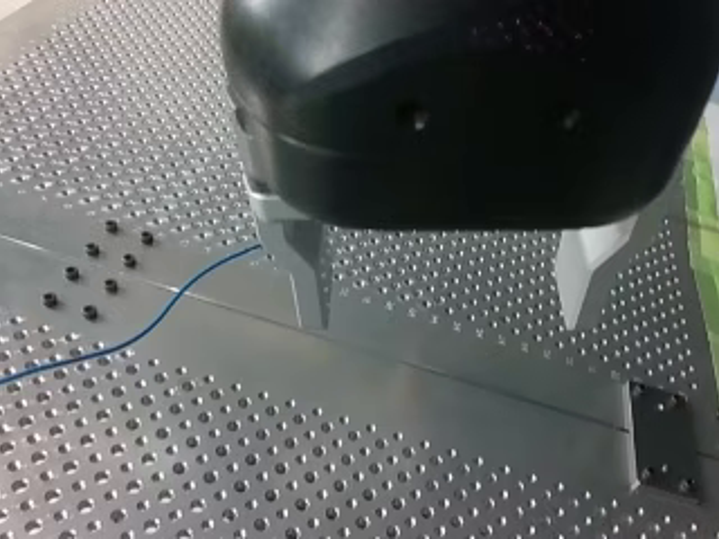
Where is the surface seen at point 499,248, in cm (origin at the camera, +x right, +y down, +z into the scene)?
(13.7, -2.1, 66.0)

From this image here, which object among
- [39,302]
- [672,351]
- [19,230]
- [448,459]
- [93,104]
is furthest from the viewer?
[93,104]

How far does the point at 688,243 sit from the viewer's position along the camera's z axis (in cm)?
73.2

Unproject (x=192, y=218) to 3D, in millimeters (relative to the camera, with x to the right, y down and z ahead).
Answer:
(-145, -44, 603)

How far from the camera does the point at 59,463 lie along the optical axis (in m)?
0.422

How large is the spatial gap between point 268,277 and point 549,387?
0.246m

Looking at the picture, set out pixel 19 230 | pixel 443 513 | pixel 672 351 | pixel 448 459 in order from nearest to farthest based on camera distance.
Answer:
pixel 443 513 < pixel 448 459 < pixel 19 230 < pixel 672 351

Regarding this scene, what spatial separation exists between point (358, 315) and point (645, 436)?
245mm

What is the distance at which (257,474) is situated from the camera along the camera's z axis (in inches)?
17.32

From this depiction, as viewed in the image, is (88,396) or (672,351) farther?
(672,351)

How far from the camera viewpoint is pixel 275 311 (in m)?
0.545

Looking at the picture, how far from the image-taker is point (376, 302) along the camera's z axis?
574 millimetres

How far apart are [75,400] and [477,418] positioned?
0.279m

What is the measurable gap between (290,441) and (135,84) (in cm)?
45.3

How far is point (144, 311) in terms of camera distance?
0.520 meters

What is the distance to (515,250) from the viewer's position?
663 mm

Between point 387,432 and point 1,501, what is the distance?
240mm

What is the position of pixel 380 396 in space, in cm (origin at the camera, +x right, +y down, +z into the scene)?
(1.6, 9.4, 50.3)

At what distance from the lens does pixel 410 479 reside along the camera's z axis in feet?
1.500

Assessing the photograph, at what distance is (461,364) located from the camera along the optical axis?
541mm

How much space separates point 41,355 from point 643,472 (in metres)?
0.434

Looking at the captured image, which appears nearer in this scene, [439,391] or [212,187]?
[439,391]

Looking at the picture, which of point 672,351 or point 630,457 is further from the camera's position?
point 672,351
